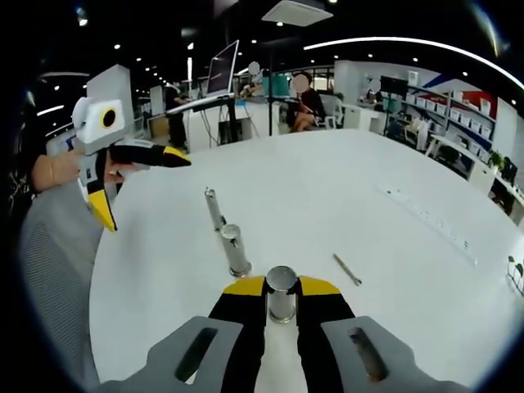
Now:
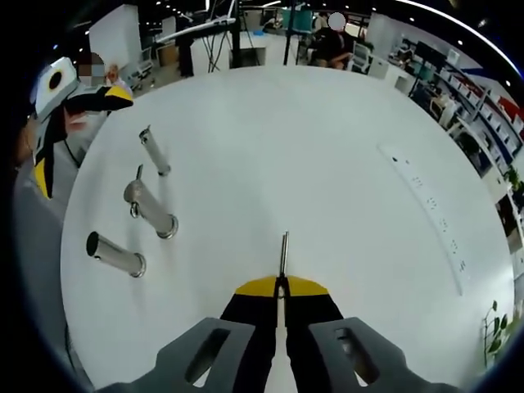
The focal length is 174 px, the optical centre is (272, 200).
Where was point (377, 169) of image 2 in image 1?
[378, 202]
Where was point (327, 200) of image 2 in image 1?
[353, 229]
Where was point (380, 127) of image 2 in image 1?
[371, 171]
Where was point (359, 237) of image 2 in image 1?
[382, 247]
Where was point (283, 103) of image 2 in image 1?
[296, 169]
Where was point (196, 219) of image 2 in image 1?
[264, 259]
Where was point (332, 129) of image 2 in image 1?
[338, 183]
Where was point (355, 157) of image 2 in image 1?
[361, 198]
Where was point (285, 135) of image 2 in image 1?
[308, 193]
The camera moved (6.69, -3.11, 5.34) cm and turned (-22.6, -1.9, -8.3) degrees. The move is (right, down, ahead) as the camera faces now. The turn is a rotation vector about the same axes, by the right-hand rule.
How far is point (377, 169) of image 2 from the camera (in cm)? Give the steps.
Same point in image 1: (378, 202)
Lens distortion: too large to triangulate
Estimated depth: about 21.0 cm
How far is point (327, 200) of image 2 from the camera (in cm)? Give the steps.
Same point in image 1: (353, 229)
Lens distortion: too large to triangulate
Estimated depth: about 17.6 cm
